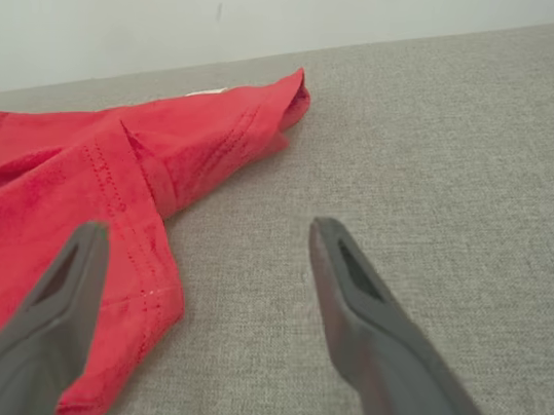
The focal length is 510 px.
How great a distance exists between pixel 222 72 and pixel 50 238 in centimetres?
23.5

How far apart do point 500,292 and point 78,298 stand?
0.15 metres

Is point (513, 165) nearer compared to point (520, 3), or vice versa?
point (513, 165)

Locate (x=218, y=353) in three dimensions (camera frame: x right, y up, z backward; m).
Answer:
(-0.020, -0.051, -0.173)

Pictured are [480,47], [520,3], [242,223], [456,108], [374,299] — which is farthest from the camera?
[520,3]

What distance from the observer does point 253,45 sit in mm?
589

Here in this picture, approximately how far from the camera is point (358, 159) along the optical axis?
0.851ft

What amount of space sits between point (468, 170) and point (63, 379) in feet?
0.68

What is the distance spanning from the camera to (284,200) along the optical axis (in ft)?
0.78

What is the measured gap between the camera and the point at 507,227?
210 millimetres

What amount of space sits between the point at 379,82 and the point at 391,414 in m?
0.29

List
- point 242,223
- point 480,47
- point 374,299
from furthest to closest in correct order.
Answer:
point 480,47 → point 242,223 → point 374,299

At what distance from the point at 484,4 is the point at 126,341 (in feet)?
1.77

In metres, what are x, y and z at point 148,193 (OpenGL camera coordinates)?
(-0.053, 0.006, -0.205)

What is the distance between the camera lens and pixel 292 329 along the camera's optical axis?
17.9 centimetres

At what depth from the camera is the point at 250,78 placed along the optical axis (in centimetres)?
36.6

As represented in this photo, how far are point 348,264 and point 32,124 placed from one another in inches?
10.82

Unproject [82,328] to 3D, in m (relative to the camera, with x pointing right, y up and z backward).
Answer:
(-0.034, -0.021, -0.085)

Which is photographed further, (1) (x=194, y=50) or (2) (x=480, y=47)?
(1) (x=194, y=50)

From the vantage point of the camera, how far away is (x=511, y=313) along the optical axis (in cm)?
17.7

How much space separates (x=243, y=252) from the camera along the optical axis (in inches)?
8.36

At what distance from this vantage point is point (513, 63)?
0.34m

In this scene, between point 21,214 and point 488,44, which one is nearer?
point 21,214
